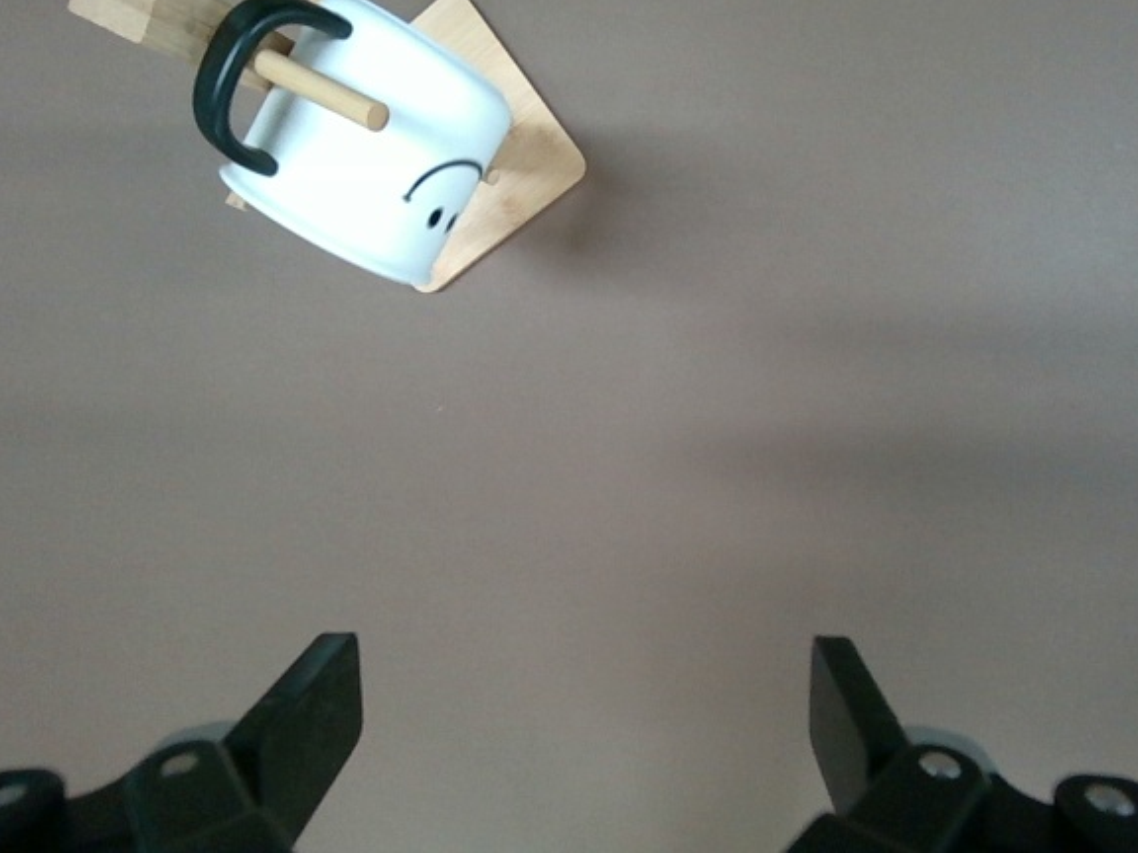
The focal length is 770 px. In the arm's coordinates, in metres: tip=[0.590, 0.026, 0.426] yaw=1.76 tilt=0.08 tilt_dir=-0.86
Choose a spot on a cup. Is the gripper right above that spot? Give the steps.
Cup: pixel (380, 200)
Where the gripper would land: (659, 396)
Gap right in the picture ≈ -0.093 m
Gap up in the picture ≈ 0.118 m
Picture right, in the arm's axes = (cos(yaw), sin(yaw)) = (cos(1.76), sin(1.76)) = (-0.188, 0.982)
Picture up, in the arm's axes = (-sin(yaw), cos(yaw)) = (-0.982, -0.188)
Move = gap right × picture right + gap up × picture up = -0.093 × (-0.188, 0.982) + 0.118 × (-0.982, -0.188) = (-0.098, -0.114) m
Target = tip + move = (0.590, 0.026) + (-0.098, -0.114) = (0.492, -0.088) m
Distance to move = √((-0.098)² + (-0.114)²) = 0.150 m
Lined up (within 0.02 m)? 0.150 ≥ 0.02, so no
